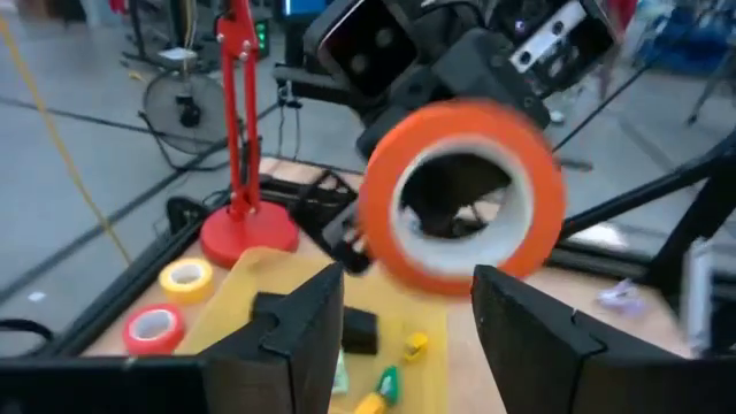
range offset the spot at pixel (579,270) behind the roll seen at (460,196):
0.45 m
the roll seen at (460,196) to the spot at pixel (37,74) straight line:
4.95 m
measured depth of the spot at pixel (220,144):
2.53 m
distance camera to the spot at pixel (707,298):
0.52 m
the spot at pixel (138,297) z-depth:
0.46 m
